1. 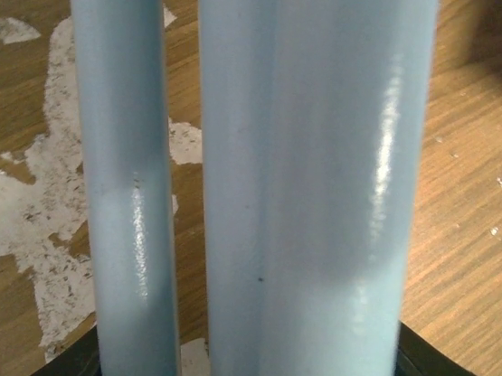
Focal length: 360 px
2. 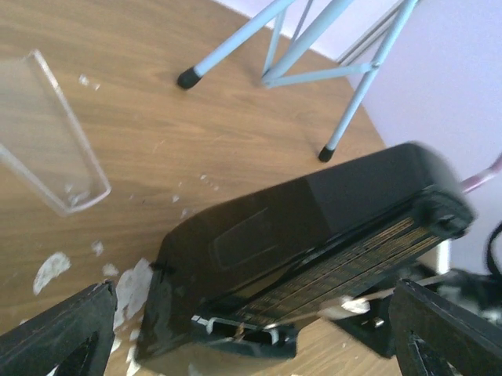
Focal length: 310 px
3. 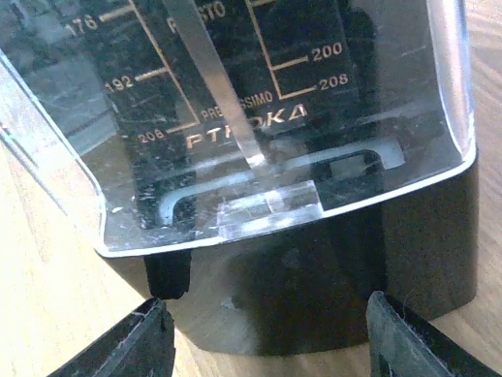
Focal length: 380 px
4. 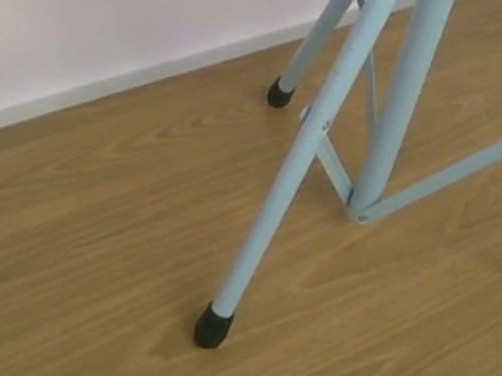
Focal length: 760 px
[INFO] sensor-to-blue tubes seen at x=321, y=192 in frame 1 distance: 4.9 centimeters
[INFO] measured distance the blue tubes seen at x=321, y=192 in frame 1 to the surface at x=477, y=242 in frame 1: 10.8 centimeters
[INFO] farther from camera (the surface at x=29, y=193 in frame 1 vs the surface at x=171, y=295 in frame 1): the surface at x=29, y=193 in frame 1
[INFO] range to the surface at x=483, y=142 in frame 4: 62.7 centimeters
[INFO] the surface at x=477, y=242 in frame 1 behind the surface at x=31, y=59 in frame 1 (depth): 3.2 centimeters
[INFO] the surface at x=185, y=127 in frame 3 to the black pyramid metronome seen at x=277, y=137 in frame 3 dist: 1.5 centimeters
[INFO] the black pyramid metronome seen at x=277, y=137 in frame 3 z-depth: 6.3 centimeters
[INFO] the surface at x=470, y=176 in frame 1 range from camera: 12.7 centimeters
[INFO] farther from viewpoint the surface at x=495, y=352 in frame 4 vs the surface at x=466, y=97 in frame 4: the surface at x=466, y=97 in frame 4
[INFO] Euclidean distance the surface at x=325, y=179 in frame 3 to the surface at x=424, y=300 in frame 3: 5.4 centimeters
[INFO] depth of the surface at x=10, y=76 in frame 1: 9.4 centimeters
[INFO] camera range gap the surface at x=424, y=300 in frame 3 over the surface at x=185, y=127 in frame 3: 3.4 centimeters
